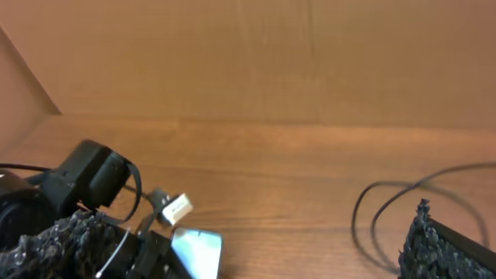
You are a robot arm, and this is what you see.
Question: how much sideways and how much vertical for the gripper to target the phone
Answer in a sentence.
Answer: Relative to where the gripper currently aims, the phone lies 8.5 centimetres to the left and 26.9 centimetres down.

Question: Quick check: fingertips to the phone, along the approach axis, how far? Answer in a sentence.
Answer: Only counting the approach direction, the phone is forward of the fingertip plane by 24.7 centimetres.

